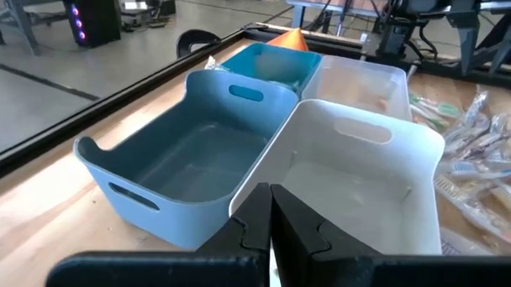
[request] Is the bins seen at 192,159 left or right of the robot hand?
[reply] left
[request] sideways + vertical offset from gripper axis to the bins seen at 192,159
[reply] left 0.072 m, down 0.063 m
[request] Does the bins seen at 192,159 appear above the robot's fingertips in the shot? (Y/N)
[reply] Y
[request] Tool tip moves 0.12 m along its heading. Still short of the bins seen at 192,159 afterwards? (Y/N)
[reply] Y
